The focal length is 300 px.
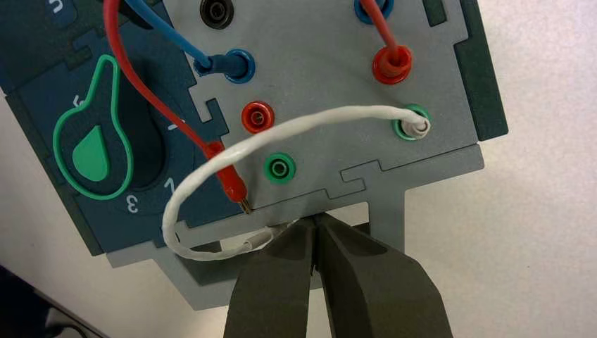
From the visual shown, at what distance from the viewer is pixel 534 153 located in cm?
17.8

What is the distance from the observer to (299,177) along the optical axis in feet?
0.43

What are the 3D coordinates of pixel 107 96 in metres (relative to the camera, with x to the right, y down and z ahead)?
(-0.076, -0.031, 0.121)

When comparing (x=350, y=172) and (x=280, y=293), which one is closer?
(x=280, y=293)

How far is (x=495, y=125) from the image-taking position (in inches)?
4.30

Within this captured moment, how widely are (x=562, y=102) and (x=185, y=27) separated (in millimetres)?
204

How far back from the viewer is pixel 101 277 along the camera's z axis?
0.978 ft

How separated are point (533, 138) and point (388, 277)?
0.16m

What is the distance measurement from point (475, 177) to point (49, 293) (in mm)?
427

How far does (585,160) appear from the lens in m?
0.17

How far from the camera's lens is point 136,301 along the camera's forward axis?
29.4 centimetres

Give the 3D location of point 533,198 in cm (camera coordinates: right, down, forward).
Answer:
(14.8, 1.7, 18.4)

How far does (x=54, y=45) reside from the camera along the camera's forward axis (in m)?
0.14

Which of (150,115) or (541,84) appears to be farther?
(541,84)

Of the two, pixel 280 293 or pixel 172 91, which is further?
pixel 172 91

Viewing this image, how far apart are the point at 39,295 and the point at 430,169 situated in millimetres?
420

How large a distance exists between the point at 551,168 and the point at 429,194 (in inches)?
2.75

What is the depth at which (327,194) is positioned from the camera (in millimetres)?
131

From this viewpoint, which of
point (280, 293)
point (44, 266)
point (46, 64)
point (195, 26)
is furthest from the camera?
point (44, 266)

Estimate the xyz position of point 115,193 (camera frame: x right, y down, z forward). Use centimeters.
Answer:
(-8.0, 1.0, 13.2)

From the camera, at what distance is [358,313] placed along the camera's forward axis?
75mm

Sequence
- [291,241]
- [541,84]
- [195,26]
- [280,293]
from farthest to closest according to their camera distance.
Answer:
[541,84] → [195,26] → [291,241] → [280,293]

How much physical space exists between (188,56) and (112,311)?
11.75 inches
